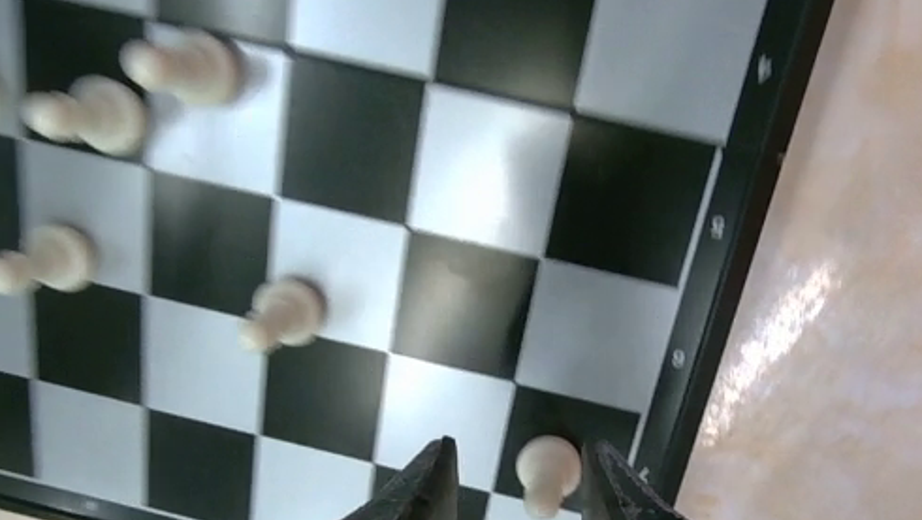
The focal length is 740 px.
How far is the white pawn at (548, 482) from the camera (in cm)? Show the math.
Actual size ≈ 2.0 cm
Edges: (548, 436), (548, 519)
Size in pixels = 519 - 436 = 83 px
Depth = focal length × actual size / size in pixels = 740 × 2.0 / 83 = 17.8 cm
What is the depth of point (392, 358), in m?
0.18
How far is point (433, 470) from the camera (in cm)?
12.0
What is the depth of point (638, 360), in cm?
17.5
